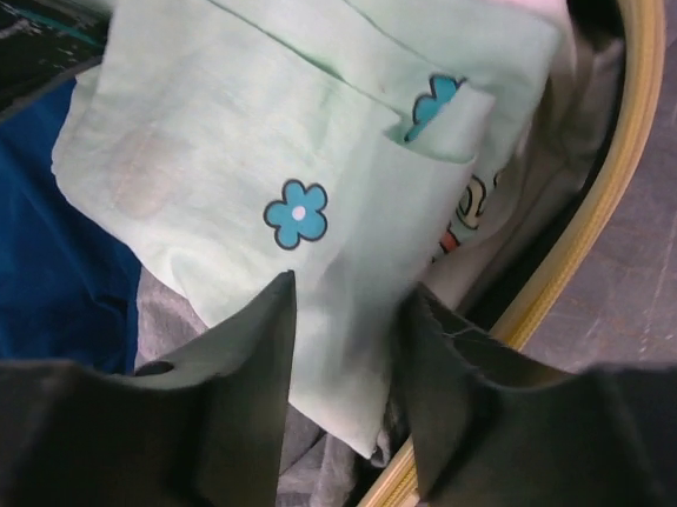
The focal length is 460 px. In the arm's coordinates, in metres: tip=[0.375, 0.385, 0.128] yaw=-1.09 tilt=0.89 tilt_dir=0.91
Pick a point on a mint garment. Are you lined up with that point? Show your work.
Mint garment: at (240, 139)
Going straight down, the gripper lands at: (346, 277)
Offset right in the picture ≈ -0.044 m
Offset up in the picture ≈ 0.045 m
Picture right, in the arm's axes = (cos(yaw), sin(yaw)) = (cos(-1.09), sin(-1.09)) = (0.462, -0.887)
Picture up, in the arm's axes = (-sin(yaw), cos(yaw)) = (0.887, 0.462)
Move = offset right × picture right + offset up × picture up = -0.044 × (0.462, -0.887) + 0.045 × (0.887, 0.462) = (0.020, 0.060) m
Target = tip + move = (0.375, 0.385) + (0.020, 0.060) = (0.395, 0.445) m
Distance to move = √(0.020² + 0.060²) = 0.063 m
Lined up (within 0.02 m)? 0.063 ≥ 0.02, so no
